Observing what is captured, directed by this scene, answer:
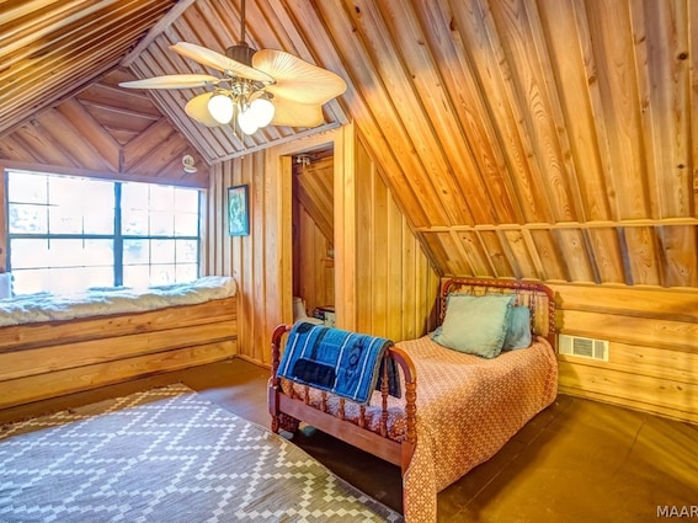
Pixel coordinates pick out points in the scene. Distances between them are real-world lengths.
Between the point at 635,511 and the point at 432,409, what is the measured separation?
106cm

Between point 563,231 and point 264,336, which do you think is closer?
point 563,231

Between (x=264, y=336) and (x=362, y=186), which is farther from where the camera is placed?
(x=264, y=336)

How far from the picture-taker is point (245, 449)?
8.03ft

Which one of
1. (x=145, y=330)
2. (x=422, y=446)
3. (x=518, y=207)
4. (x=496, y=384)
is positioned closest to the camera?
(x=422, y=446)

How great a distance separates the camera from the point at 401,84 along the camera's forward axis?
259 centimetres

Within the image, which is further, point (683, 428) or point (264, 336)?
point (264, 336)

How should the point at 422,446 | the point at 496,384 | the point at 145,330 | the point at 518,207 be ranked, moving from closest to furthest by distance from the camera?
the point at 422,446
the point at 496,384
the point at 518,207
the point at 145,330

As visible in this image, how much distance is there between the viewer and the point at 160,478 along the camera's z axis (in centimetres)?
215

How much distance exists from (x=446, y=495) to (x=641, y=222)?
208 centimetres

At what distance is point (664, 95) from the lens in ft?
6.43

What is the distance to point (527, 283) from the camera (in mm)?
3512

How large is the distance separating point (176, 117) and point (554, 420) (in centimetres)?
484

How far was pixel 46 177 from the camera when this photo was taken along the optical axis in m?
4.10

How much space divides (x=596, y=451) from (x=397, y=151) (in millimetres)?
2423

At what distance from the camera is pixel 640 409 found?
3070mm

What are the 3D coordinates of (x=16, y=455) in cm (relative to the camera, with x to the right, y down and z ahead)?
(-198, 116, 234)

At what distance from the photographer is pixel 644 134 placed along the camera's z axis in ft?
7.06

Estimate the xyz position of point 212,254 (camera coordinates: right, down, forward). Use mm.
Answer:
(-1714, -92, 4954)

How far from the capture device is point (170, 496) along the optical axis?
1994mm

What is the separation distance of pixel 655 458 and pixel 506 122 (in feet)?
7.28

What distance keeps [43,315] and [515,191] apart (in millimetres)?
3830

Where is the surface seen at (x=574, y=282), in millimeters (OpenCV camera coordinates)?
(1878, 175, 3329)
